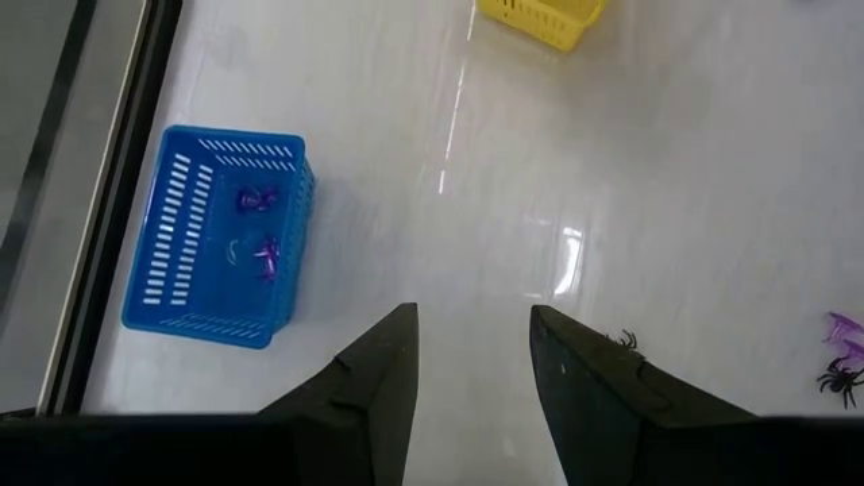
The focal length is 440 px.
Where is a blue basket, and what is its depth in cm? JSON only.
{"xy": [203, 296], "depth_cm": 35.8}
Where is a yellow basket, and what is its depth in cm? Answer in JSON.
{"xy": [559, 26], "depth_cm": 32.1}
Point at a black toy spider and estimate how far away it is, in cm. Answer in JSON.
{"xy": [839, 378], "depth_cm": 30.6}
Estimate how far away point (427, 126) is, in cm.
36.4
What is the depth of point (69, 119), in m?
1.392
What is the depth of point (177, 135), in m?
0.327
